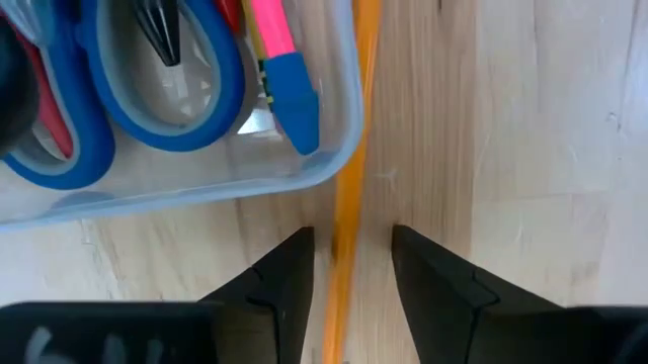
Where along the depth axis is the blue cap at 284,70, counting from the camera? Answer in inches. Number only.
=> 3.2
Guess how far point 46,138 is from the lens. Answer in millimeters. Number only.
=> 92
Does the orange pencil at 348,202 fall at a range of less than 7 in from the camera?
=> yep
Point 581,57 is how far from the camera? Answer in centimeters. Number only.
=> 9.1
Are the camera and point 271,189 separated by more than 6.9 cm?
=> yep
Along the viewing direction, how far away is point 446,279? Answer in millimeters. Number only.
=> 69
